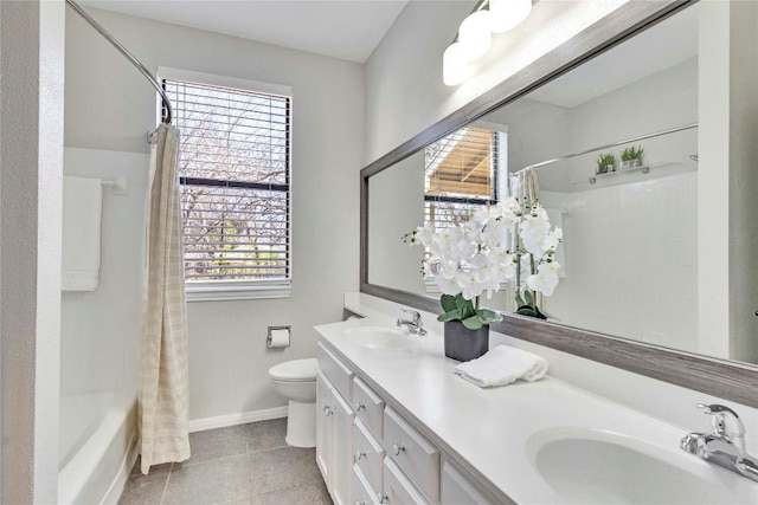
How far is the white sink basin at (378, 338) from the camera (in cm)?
193.2
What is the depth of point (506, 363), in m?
1.137
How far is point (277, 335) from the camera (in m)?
2.617
